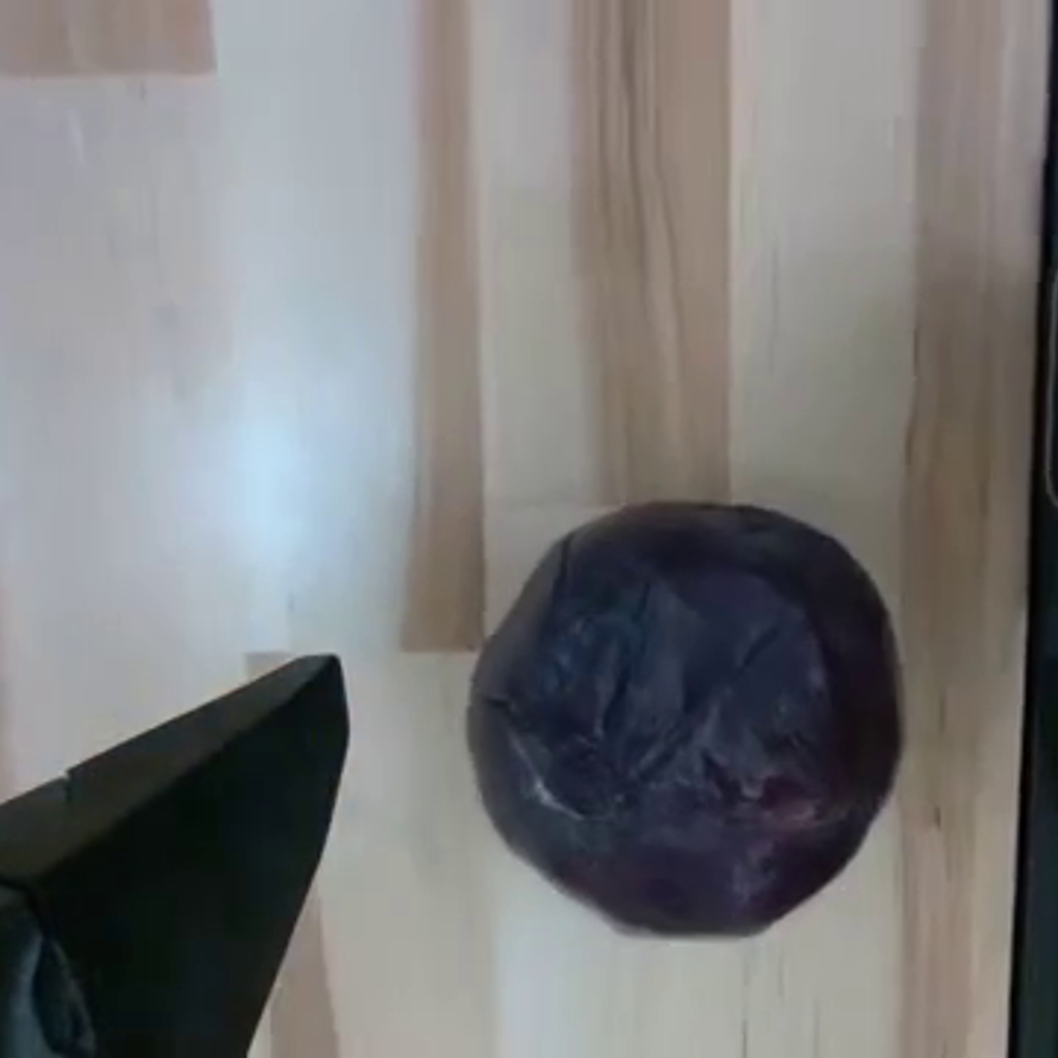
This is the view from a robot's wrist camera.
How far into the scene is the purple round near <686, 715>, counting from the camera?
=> 12.0 cm.
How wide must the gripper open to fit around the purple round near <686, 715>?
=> 5.8 cm.
